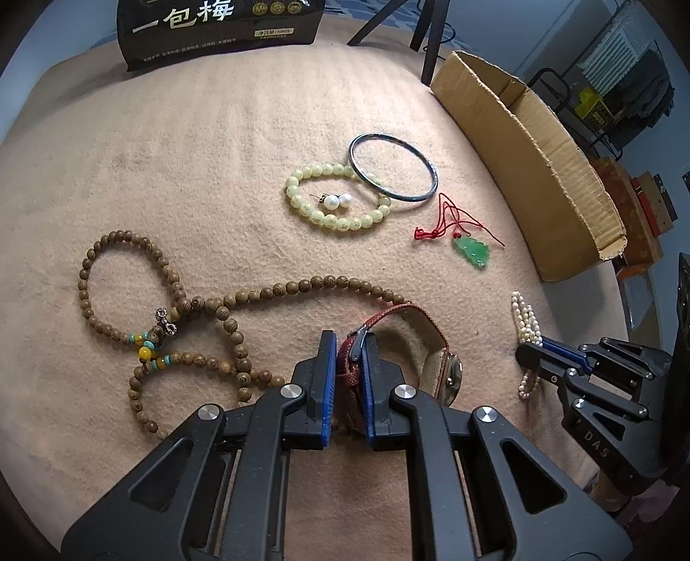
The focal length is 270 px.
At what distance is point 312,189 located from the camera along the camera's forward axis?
0.16 metres

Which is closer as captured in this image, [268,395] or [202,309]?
[268,395]

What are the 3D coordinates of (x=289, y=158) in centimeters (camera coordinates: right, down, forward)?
(-3.7, -8.1, 16.0)

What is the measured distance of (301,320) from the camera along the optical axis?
0.13m

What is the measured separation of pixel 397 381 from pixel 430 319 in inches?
2.24

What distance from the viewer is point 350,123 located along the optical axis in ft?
0.61

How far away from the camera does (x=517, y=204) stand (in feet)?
0.63

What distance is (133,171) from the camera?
12.9cm

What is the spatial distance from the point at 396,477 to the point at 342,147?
21.4cm

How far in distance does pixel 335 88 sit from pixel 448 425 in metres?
0.26

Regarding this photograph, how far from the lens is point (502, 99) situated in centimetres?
26.6

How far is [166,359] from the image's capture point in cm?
10.3

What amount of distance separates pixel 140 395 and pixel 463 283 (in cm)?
20.0

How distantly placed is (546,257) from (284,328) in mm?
208

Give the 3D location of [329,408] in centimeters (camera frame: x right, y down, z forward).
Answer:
(-0.5, 4.0, 7.6)

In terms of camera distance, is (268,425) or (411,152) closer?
(268,425)

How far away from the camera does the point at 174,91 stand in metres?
0.16

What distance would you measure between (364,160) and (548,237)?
0.16m

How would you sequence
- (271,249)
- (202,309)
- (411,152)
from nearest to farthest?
1. (202,309)
2. (271,249)
3. (411,152)

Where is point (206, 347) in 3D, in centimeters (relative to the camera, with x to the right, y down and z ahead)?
(-6.6, 3.2, 11.3)

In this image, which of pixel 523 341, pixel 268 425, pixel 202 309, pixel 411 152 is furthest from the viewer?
pixel 411 152

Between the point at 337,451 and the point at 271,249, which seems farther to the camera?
the point at 271,249

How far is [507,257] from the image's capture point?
0.18 m
